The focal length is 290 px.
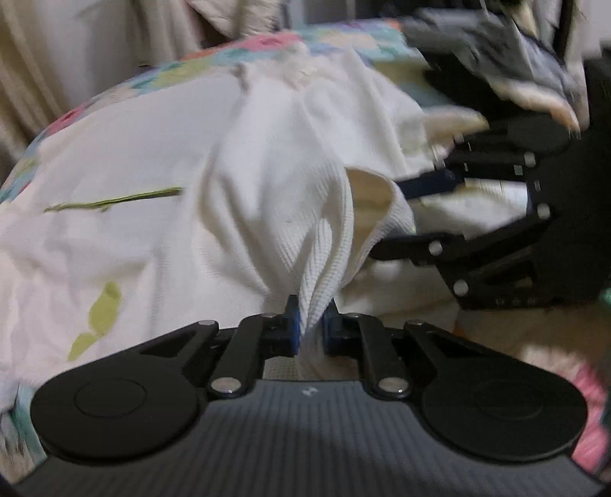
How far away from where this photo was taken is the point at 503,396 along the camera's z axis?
0.051 meters

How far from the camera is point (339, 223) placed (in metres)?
0.143

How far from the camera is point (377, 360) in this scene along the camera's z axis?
0.238 feet

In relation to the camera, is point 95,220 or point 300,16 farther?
point 300,16

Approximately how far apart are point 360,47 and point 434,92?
24.6 cm

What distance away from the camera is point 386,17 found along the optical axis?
867 millimetres

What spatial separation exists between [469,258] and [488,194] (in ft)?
0.496

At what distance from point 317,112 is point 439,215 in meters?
0.164

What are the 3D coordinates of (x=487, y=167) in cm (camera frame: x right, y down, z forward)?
(10.2, -4.0, 14.0)

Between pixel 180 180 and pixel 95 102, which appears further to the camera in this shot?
pixel 95 102

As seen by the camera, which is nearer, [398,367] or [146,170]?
[398,367]

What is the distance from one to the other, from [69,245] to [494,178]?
15.26 inches

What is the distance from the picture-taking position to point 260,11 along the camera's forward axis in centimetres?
68.7

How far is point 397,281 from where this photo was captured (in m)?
0.165

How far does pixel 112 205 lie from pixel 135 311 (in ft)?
0.548

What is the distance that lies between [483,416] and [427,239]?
9.9 cm

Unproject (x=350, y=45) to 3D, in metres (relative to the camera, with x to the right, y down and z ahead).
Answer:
(0.083, -0.403, 0.504)

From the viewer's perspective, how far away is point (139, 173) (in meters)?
0.302

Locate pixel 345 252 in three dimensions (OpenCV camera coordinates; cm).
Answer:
(1.6, 0.8, 13.6)

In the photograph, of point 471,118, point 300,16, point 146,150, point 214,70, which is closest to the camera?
point 471,118

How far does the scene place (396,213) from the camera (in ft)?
0.472

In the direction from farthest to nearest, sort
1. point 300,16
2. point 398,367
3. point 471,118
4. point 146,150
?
point 300,16 > point 146,150 > point 471,118 > point 398,367

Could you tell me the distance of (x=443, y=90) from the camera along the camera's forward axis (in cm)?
34.4
